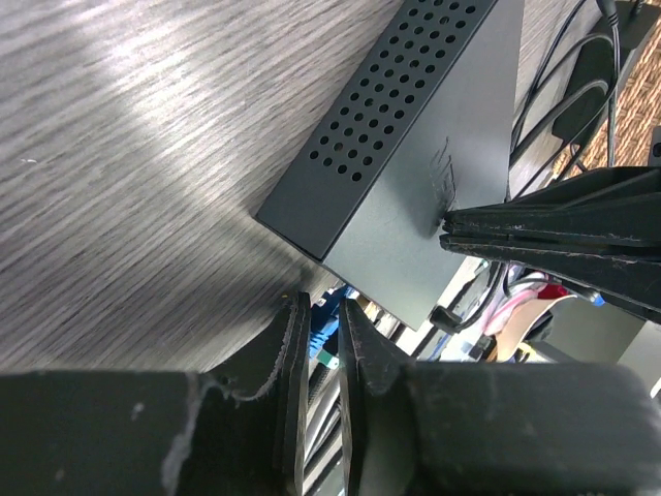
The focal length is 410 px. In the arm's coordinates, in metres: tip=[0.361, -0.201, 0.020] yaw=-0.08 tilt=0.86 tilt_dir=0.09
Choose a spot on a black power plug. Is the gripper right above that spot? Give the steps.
Black power plug: pixel (595, 56)
Spot straight below the gripper: (303, 287)
Gap right in the picture ≈ 0.317 m
Gap up in the picture ≈ 0.014 m
Picture right, in the arm's axes = (cos(yaw), sin(yaw)) = (cos(-0.08), sin(-0.08)) = (0.997, -0.080)
Picture up, in the arm's axes = (-sin(yaw), cos(yaw)) = (0.080, 0.997)
Move = gap right * picture right + gap up * picture up = 0.317 * (0.997, -0.080) + 0.014 * (0.080, 0.997) = (0.317, -0.011) m
Target = tip + move = (0.361, -0.201) + (0.317, -0.011) = (0.678, -0.212) m
Distance to move = sqrt(0.317^2 + (-0.011)^2) = 0.317 m
Lined up (within 0.02 m)? 0.317 >= 0.02, so no
